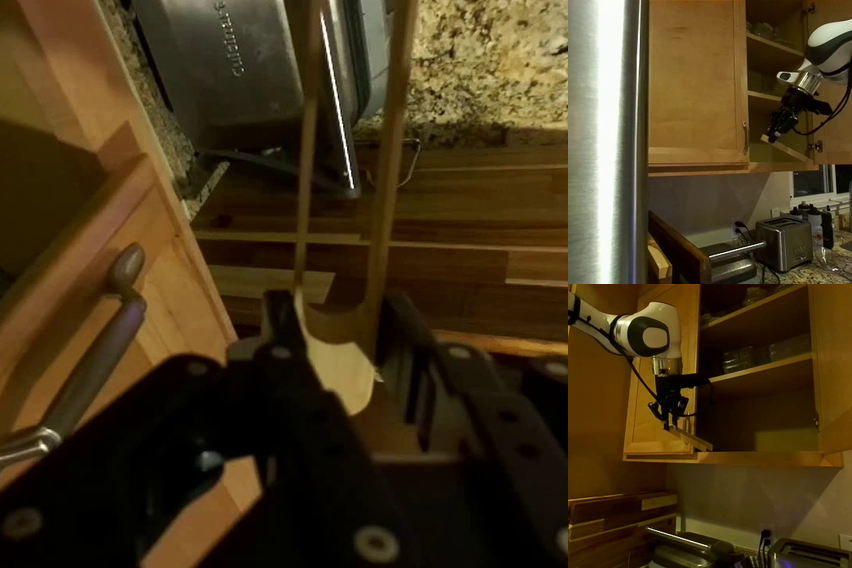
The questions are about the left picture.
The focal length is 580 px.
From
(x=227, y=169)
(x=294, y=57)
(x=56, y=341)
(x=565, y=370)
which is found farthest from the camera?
(x=227, y=169)

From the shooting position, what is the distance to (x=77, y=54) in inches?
9.53

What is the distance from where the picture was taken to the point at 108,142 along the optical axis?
0.866 ft

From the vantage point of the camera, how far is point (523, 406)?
0.343 feet

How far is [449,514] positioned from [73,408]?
0.459 ft

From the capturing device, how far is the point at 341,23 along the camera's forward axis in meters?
0.590

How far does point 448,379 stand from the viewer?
0.399 feet

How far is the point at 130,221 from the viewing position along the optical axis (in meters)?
0.251

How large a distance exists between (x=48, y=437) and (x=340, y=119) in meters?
0.459

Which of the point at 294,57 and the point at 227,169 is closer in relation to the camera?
the point at 294,57

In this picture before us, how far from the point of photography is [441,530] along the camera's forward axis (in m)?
0.084

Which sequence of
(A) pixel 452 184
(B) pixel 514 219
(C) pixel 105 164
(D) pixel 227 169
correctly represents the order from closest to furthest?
1. (C) pixel 105 164
2. (B) pixel 514 219
3. (A) pixel 452 184
4. (D) pixel 227 169

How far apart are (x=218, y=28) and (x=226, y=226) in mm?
250

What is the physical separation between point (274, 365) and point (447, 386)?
0.114 ft

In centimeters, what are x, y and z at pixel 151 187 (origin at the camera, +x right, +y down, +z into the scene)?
(-6.2, -4.5, 26.3)

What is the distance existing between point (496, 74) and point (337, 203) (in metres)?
0.233

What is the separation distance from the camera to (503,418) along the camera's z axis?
0.331 feet

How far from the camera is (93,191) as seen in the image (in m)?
0.272

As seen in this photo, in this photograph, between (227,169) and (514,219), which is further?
(227,169)

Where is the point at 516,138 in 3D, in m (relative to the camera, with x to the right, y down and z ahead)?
(0.287, -0.180, 0.749)

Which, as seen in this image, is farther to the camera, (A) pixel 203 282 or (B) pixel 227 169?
(B) pixel 227 169

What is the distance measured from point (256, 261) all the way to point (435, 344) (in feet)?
1.834

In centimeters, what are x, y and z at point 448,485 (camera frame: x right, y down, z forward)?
(2.5, 3.2, 9.3)
